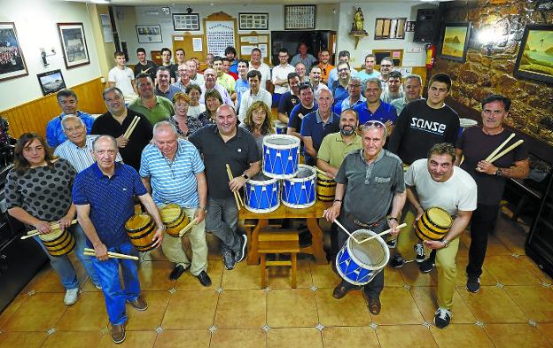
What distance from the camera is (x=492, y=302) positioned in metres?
3.27

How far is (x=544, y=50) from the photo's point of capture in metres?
4.63

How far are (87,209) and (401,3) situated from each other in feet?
27.8

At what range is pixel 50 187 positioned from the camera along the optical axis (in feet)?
9.41

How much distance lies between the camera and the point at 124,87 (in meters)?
7.20

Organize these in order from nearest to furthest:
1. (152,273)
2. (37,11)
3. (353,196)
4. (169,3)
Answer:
(353,196) < (152,273) < (37,11) < (169,3)

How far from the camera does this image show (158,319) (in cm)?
312

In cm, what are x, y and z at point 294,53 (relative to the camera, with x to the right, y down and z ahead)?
(53, -349, 968)

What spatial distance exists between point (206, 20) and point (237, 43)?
1.03 metres

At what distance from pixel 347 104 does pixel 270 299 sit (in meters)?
2.87

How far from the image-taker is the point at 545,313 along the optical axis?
314 centimetres

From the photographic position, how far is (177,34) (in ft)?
30.2

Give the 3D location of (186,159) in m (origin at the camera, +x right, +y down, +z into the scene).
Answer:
(-0.83, -0.13, 3.07)

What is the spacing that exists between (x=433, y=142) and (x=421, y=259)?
132 cm

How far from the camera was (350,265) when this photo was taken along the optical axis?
9.05 ft

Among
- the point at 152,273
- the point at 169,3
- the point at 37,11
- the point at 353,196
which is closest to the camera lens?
the point at 353,196

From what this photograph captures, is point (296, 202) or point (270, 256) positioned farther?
point (270, 256)

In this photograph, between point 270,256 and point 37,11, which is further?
point 37,11

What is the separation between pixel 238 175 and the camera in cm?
340

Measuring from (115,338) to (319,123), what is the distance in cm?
290

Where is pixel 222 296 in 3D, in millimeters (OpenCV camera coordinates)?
(-541, 1234, 3369)

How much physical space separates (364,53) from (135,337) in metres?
8.22

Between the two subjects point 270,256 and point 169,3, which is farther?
point 169,3
